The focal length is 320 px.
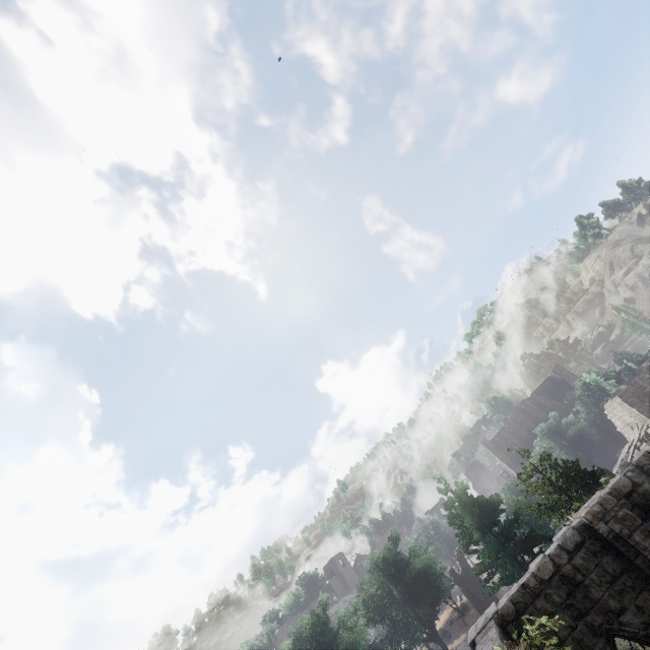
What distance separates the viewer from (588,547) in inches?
378

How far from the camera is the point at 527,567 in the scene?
2205 centimetres

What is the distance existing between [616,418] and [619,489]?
3379 centimetres

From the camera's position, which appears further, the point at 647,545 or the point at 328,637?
the point at 328,637

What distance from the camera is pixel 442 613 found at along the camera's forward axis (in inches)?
2227

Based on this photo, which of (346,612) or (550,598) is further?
(346,612)

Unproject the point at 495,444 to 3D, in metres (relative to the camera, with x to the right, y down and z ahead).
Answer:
(28.33, 19.87, 54.12)

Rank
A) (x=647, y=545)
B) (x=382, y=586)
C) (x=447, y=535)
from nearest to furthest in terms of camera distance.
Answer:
(x=647, y=545), (x=382, y=586), (x=447, y=535)

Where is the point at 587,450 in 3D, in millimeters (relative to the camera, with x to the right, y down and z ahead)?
(34181, 16330, 42312)

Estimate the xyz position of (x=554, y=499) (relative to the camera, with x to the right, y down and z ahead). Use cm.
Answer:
(1167, 888, 1656)

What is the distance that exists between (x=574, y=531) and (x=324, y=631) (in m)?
34.4

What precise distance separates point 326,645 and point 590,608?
3405 centimetres

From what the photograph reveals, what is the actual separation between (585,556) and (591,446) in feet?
141

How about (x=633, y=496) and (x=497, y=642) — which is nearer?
(x=497, y=642)

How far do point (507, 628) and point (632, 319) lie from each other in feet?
314

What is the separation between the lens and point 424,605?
34281mm

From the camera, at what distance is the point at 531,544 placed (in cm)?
2172

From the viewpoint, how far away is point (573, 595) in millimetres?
9234

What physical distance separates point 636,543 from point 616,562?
81cm

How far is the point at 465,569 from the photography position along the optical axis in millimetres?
40188

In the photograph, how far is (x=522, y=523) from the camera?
22.2 meters

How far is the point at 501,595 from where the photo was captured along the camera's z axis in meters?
41.6

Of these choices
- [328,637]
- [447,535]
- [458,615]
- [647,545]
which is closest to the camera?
[647,545]
